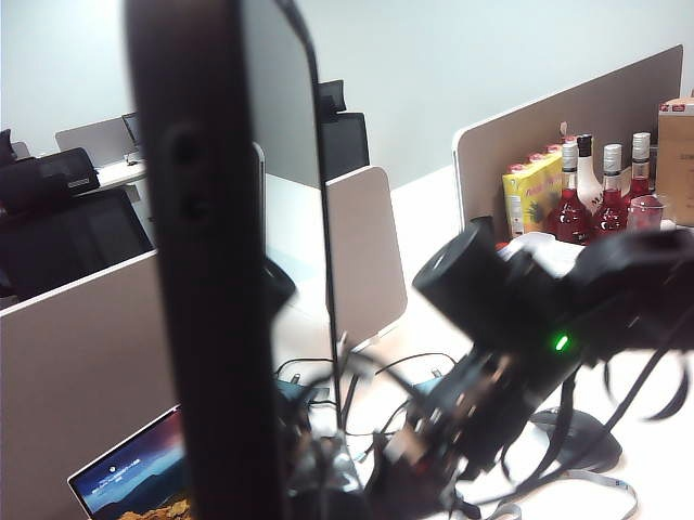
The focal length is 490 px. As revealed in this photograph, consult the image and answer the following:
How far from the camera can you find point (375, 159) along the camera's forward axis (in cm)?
340.5

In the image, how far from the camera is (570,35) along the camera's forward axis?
7.062 feet

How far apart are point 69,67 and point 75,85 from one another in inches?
4.43

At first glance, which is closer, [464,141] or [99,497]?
[99,497]

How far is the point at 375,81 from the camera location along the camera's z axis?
312.4 centimetres

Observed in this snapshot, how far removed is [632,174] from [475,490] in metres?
0.731

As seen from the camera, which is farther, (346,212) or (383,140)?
(383,140)

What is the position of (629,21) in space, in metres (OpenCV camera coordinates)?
(1.083, -0.954, 1.956)

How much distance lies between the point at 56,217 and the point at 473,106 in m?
2.066

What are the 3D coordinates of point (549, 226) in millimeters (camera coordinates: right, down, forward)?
(433, -77, 1109)

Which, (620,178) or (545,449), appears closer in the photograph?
(545,449)

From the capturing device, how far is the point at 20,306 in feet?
1.915

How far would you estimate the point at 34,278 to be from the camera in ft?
6.241

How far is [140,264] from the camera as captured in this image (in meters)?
0.658

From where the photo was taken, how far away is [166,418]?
1.980 feet

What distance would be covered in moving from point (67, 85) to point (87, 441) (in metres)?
3.452

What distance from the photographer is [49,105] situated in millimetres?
3344
